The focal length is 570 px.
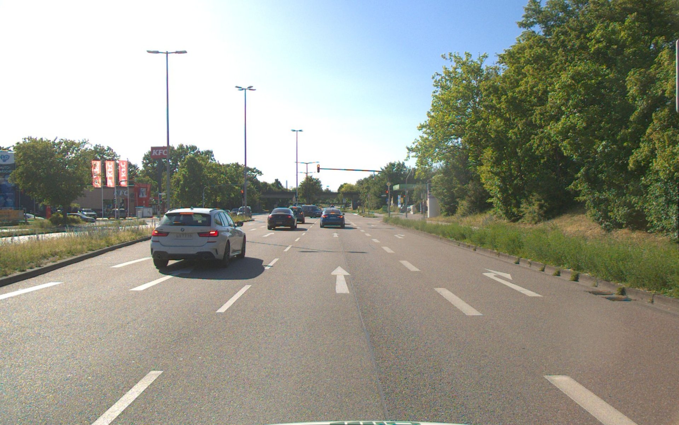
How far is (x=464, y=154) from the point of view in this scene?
51068mm

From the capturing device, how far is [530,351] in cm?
624

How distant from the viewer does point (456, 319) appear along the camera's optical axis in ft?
26.3

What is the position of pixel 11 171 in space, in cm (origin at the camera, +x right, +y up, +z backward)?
(-3893, 421, -6673)

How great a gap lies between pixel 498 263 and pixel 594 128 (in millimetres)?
7118

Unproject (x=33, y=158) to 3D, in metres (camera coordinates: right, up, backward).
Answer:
(-29.26, 4.50, -53.53)

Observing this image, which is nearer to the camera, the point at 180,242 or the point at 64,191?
the point at 180,242

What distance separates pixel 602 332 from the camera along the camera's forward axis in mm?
7288

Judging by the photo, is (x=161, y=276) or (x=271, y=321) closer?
(x=271, y=321)

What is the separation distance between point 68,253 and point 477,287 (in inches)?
457

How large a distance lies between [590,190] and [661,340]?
17059 mm

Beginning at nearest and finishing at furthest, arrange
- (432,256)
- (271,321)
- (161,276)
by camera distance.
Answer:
(271,321), (161,276), (432,256)

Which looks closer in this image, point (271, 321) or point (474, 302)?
point (271, 321)

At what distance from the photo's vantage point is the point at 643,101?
685 inches

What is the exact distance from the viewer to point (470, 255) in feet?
62.8

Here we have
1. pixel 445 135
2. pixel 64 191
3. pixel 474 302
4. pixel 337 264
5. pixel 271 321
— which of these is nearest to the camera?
pixel 271 321

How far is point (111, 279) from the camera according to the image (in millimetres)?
11845

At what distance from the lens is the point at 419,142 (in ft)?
168

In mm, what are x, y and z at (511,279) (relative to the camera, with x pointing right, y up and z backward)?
(3722, -1496, -12754)

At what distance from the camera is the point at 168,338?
6.58m

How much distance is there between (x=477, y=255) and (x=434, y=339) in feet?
41.7

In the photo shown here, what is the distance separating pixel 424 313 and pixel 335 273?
16.7ft

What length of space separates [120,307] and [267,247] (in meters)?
13.4
